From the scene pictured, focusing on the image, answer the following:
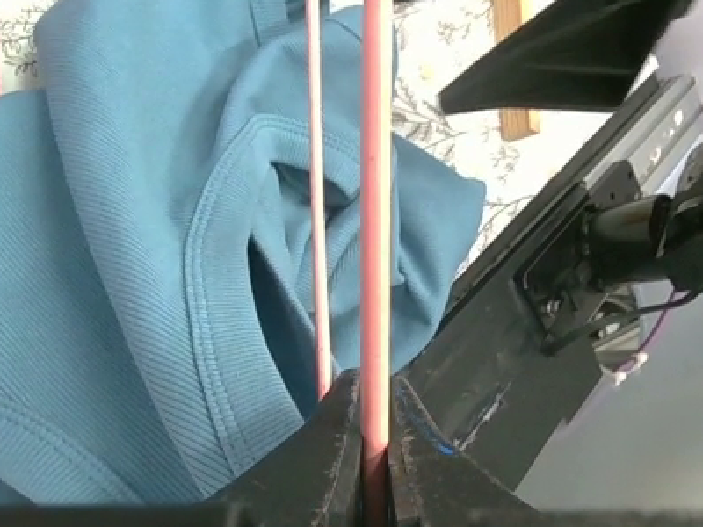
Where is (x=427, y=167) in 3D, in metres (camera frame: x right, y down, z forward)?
(0.040, -0.050, 0.363)

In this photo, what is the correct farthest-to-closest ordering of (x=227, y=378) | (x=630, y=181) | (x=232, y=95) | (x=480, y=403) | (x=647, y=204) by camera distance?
(x=630, y=181), (x=647, y=204), (x=480, y=403), (x=232, y=95), (x=227, y=378)

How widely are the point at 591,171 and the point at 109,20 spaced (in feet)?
1.330

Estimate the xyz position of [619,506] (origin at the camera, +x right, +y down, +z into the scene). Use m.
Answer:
(0.207, 0.187, 0.510)

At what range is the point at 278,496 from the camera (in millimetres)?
80

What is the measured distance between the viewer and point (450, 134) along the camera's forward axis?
1.446 feet

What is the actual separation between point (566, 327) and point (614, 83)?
8.97 inches

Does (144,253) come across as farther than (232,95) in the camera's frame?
No

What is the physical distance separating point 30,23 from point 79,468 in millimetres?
181

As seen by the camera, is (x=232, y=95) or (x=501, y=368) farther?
(x=501, y=368)

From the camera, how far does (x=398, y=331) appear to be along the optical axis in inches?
13.42

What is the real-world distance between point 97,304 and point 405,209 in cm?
17.8

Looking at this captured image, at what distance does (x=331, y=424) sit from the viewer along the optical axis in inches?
4.27

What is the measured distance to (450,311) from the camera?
0.420 meters

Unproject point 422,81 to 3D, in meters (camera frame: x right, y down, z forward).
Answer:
(0.044, -0.111, 0.430)

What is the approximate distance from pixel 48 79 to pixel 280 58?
90 mm

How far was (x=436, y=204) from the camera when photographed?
0.354m

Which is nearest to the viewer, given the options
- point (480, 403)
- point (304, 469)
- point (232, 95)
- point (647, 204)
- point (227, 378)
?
point (304, 469)

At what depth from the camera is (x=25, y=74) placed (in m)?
0.276

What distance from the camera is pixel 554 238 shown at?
492mm

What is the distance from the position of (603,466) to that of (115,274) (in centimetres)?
43.2

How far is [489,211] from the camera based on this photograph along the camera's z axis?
45.6 centimetres

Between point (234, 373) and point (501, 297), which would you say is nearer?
point (234, 373)
